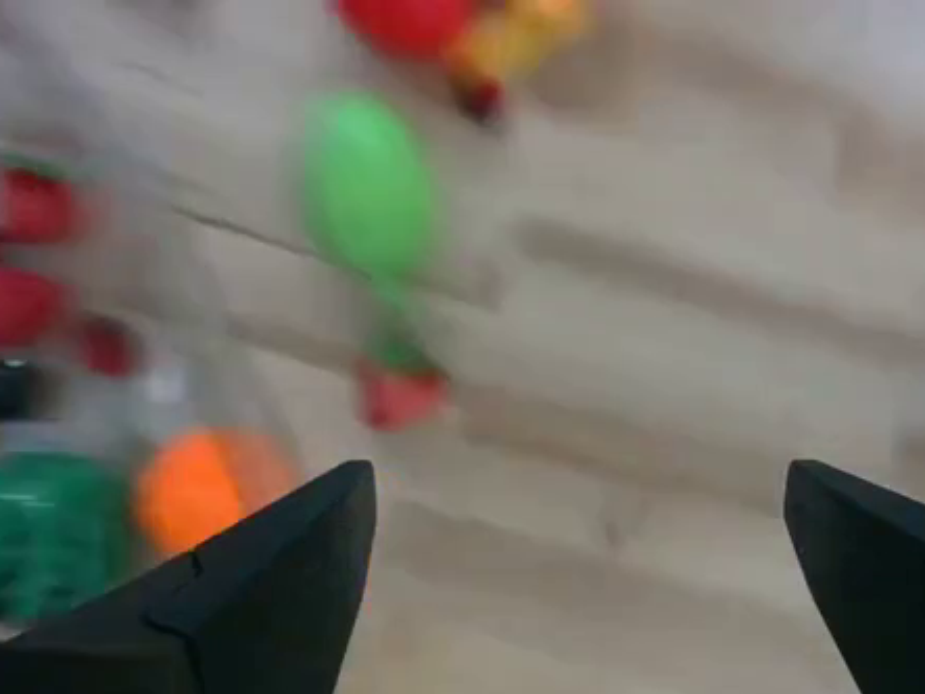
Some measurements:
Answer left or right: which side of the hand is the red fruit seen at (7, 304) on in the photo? left
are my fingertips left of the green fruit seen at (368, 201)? no
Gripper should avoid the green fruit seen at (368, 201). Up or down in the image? down
